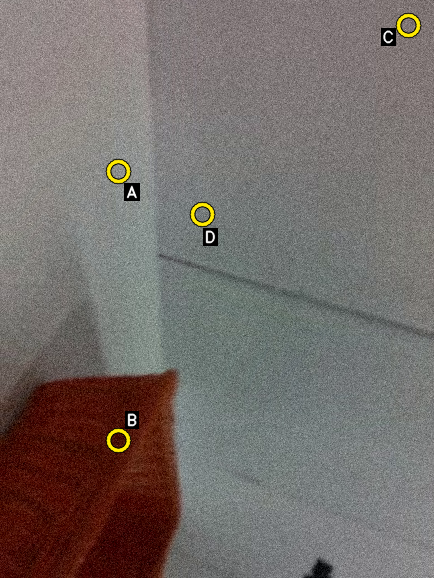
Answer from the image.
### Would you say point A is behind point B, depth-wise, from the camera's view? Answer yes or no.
Yes.

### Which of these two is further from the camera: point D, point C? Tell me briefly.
The farther one is point D.

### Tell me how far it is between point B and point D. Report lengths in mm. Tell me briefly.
approx 227 millimeters

